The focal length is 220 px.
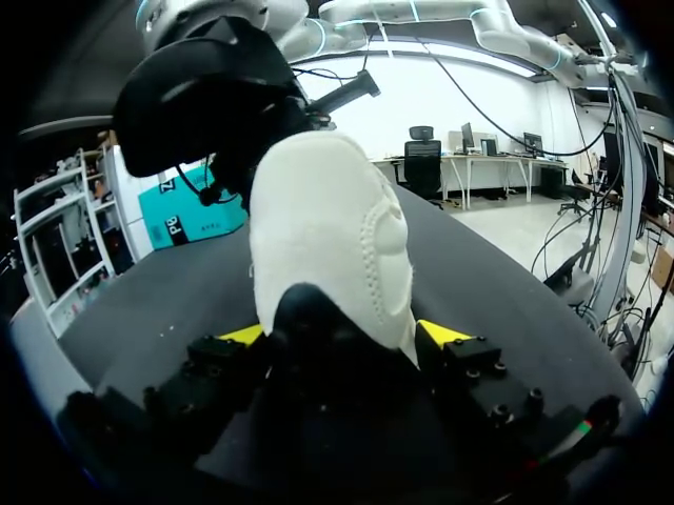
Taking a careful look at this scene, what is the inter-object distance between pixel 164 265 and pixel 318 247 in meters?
0.419

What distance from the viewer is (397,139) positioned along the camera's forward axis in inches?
117.47

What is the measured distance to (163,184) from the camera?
369 millimetres

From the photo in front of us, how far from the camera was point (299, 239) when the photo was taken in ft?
0.238

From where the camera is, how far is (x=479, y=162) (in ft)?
9.727

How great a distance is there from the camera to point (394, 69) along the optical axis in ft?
8.277

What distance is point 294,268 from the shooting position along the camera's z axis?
0.074 metres

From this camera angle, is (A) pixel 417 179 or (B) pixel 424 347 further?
(A) pixel 417 179

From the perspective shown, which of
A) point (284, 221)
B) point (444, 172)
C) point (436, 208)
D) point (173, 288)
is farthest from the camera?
point (444, 172)

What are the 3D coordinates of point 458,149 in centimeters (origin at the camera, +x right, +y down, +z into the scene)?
(189.6, -159.1, 299.2)

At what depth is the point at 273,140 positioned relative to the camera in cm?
10.7

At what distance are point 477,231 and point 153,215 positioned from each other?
2.489 meters

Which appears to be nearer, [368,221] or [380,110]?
[368,221]

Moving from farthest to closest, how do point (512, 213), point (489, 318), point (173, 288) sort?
1. point (512, 213)
2. point (173, 288)
3. point (489, 318)

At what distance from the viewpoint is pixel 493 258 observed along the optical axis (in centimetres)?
19.2

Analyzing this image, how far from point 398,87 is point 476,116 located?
1.451 meters

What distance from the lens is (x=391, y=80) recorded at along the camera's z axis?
8.544 feet

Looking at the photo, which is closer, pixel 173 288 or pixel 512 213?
pixel 173 288

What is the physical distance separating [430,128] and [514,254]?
1568mm

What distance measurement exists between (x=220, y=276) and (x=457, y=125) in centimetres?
389.6

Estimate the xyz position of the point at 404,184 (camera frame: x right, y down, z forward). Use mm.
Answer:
(789, -791, 2622)

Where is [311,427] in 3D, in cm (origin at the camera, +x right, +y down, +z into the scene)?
(-1.4, 8.3, 7.7)

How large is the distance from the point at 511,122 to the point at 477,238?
4545 mm
